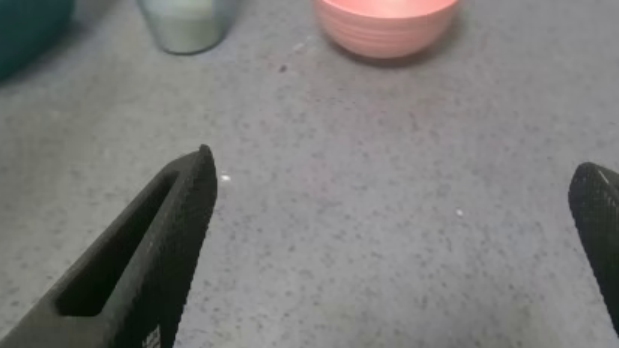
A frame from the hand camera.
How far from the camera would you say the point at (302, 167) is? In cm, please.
~39.2 cm
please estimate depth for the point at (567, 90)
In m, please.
~0.435 m
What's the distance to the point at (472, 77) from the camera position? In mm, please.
~454 mm
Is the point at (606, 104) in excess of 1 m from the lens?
No
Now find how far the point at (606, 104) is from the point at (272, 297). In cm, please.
~34.4 cm
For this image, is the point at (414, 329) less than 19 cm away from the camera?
No
